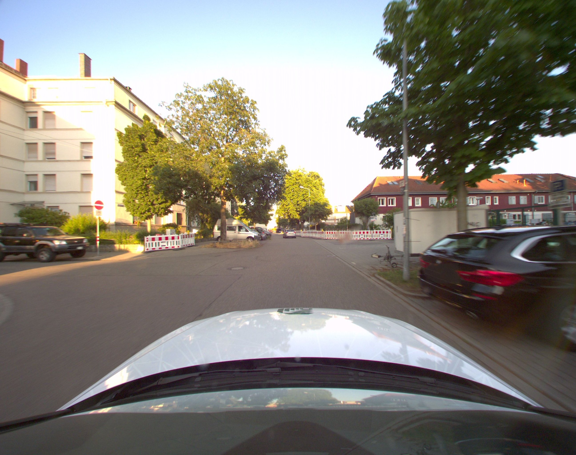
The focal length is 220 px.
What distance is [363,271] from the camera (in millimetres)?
7539

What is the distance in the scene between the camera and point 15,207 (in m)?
19.9

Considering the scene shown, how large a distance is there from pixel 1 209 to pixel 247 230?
2145cm

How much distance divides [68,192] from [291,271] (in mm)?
25521

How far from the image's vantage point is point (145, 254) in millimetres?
14101

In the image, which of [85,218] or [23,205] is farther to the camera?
[23,205]

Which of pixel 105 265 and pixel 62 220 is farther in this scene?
pixel 62 220

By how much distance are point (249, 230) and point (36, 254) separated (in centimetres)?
1391

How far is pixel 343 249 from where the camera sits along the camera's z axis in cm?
1468

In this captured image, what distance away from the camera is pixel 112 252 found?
14.7 m

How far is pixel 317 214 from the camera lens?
35556mm

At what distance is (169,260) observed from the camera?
11227 mm

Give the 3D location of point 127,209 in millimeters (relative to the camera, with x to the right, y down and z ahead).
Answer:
(-13783, -1366, 18048)

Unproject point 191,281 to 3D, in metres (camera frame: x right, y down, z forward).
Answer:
(-2.95, 1.60, 6.31)

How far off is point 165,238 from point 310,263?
11.4 metres

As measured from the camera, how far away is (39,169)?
2059 cm

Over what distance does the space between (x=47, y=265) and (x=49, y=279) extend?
14.4 feet

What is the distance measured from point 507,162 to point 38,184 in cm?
3741

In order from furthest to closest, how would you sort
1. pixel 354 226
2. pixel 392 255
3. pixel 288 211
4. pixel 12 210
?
pixel 288 211 → pixel 354 226 → pixel 12 210 → pixel 392 255

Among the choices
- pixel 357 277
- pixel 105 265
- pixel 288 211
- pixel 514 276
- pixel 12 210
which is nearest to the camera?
pixel 514 276

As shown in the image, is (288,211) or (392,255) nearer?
(392,255)

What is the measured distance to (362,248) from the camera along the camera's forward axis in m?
15.2

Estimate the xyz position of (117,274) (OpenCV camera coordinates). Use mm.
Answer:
(-6081, 1667, 7498)
